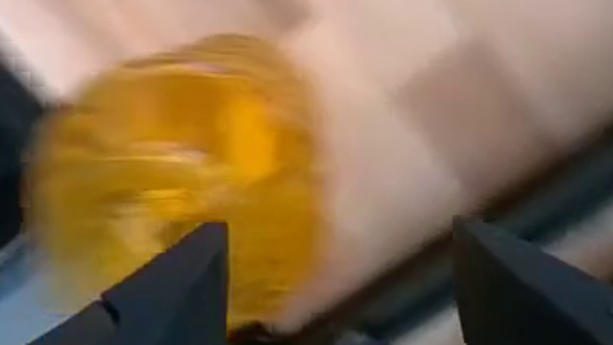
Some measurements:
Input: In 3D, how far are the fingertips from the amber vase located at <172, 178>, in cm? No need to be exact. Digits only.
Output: 5
